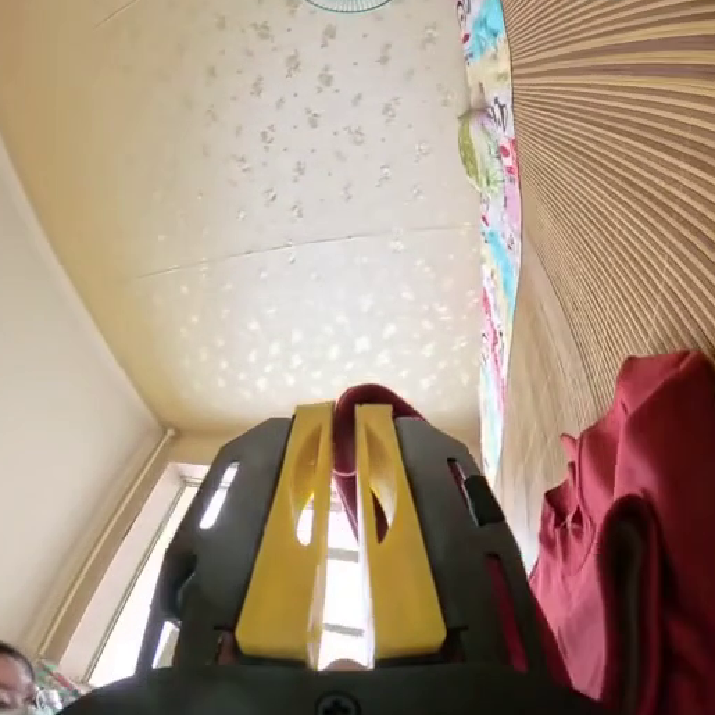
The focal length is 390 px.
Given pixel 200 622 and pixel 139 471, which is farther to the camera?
pixel 139 471

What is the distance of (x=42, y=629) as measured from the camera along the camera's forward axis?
1948mm

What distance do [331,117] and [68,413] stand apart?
2809 mm

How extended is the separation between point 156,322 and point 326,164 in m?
1.738

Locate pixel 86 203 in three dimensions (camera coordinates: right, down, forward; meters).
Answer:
(-1.768, -1.096, 2.122)

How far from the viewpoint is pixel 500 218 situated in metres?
1.354

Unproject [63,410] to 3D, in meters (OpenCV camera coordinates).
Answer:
(-2.325, 0.342, 2.500)

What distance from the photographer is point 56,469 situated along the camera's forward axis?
7.865ft

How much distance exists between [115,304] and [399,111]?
2367 millimetres

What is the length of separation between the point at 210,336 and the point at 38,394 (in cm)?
143.5

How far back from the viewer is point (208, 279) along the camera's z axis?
94.07 inches

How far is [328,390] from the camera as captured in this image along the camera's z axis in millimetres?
2764

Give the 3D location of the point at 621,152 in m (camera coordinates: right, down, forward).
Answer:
(0.263, -0.214, 0.314)

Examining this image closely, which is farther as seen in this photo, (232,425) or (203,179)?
(232,425)

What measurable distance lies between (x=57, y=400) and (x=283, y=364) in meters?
1.841

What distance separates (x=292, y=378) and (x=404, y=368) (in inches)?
33.43

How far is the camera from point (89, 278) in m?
2.503

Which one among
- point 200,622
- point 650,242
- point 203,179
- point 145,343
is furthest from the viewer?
point 145,343

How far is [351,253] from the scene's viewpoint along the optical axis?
2.136m

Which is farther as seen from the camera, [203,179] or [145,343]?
[145,343]

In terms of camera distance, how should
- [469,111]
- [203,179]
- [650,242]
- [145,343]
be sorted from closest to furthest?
[650,242] < [469,111] < [203,179] < [145,343]

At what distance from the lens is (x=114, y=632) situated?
2278 mm

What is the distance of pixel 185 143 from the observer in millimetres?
1857
